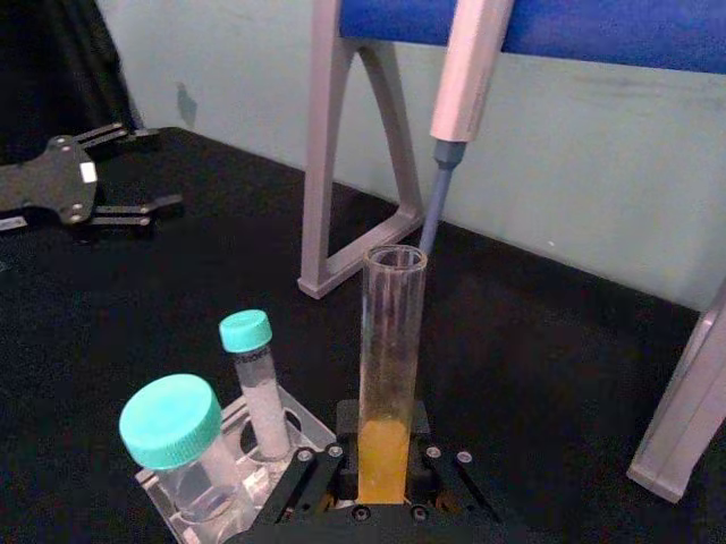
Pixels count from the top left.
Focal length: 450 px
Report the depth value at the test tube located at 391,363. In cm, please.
12.2 cm.
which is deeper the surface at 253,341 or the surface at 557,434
The surface at 557,434.
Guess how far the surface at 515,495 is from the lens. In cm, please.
25.2 cm.
